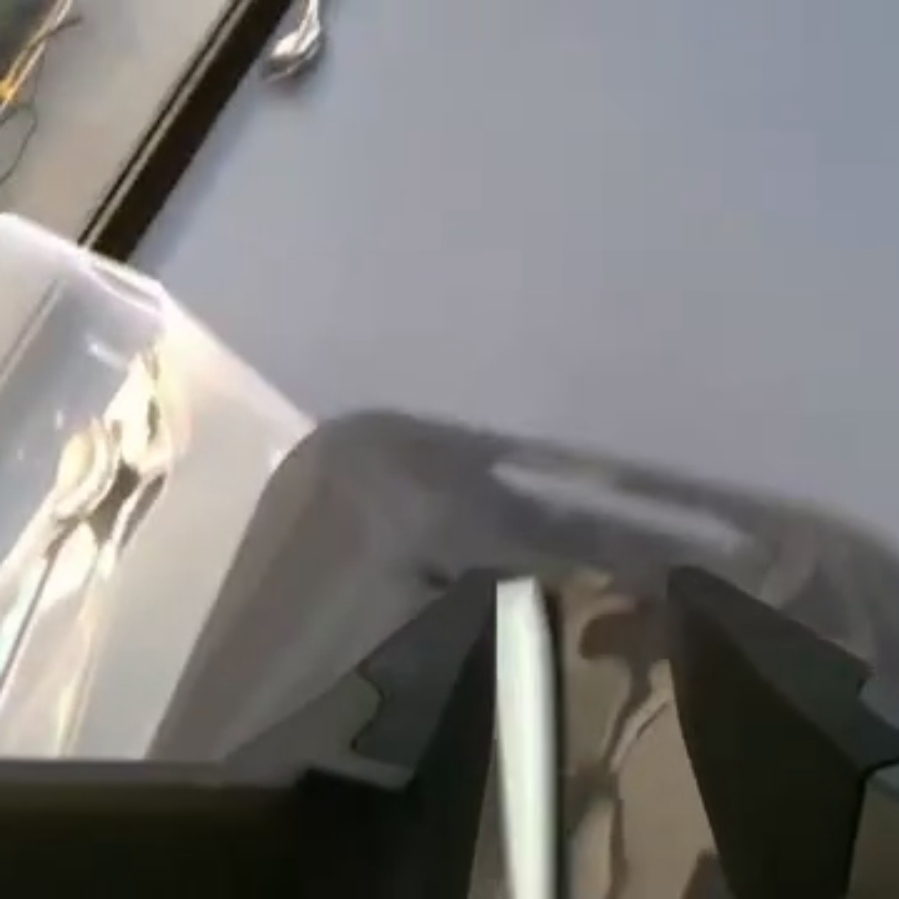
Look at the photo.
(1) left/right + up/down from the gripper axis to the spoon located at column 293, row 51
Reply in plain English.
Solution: Go 11.1 cm left and 10.6 cm up.
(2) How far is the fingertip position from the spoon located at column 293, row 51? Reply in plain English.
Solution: I estimate 35.9 cm.
